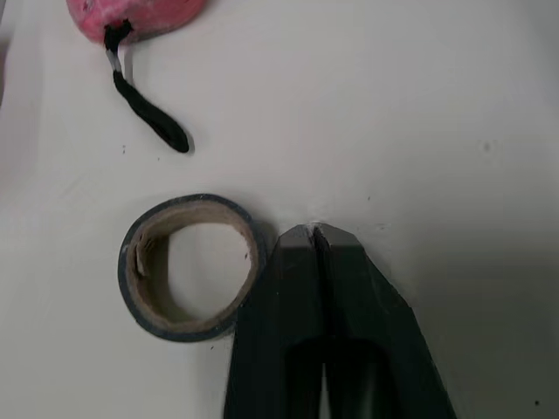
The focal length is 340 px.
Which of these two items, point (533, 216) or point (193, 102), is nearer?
point (533, 216)

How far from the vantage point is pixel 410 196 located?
4.16 inches

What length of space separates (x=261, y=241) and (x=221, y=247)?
0.014 meters

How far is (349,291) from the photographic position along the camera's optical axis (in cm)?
6.6

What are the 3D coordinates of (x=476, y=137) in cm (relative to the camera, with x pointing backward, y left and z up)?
(-11.1, -6.4, 2.2)

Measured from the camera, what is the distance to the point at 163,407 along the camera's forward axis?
0.089 metres

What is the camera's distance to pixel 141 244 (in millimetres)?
100

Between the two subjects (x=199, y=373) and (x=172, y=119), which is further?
(x=172, y=119)

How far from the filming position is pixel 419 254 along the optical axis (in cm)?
9.9

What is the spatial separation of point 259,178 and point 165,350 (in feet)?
0.190

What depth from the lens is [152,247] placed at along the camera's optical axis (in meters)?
0.106

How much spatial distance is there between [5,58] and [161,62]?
0.231ft

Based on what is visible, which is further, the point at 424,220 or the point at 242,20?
the point at 242,20

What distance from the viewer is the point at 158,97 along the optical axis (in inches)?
5.09

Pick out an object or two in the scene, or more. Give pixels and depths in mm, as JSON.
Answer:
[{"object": "tape roll", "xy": [188, 266], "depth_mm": 102}, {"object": "pink tape measure", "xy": [132, 13], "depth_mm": 130}]

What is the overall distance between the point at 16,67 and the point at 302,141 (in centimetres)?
12.7

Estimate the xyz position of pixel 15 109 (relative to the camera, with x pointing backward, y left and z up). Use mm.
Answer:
(-134, 105, 38)

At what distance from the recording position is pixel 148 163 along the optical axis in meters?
0.118
